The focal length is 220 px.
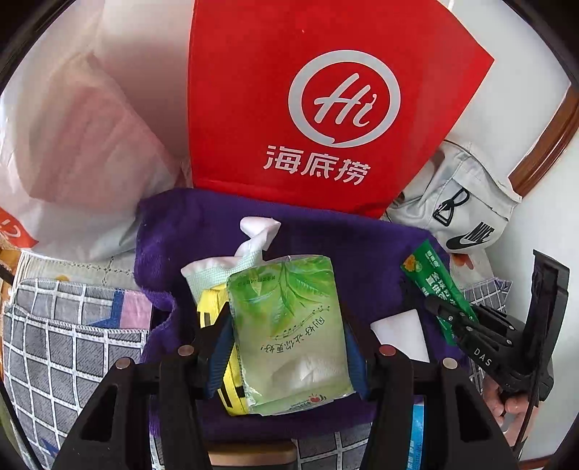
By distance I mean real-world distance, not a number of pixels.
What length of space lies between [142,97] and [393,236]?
35.6 cm

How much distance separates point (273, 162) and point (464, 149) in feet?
0.765

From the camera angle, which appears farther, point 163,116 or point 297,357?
point 163,116

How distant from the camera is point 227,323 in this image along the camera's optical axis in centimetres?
9.8

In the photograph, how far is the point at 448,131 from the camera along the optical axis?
0.473 feet

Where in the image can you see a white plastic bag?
[72,137]

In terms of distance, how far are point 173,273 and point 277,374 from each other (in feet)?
0.399

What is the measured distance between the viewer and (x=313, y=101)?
0.425ft

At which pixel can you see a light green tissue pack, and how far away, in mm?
(290, 325), 96 mm

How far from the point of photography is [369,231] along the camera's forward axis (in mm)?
254

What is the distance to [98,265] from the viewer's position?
6.69 inches

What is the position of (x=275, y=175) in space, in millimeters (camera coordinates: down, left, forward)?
(-69, 9, 195)

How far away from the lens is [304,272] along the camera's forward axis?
10.7cm

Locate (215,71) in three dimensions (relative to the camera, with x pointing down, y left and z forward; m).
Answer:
(-0.117, 0.046, 0.104)

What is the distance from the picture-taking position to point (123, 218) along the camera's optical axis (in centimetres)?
15.1

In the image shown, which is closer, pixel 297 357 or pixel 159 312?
pixel 297 357

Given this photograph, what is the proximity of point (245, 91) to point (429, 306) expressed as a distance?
261 mm

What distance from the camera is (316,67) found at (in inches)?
4.18

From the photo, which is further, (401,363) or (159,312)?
(159,312)

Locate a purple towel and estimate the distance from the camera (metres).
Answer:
(203,224), 0.200 metres
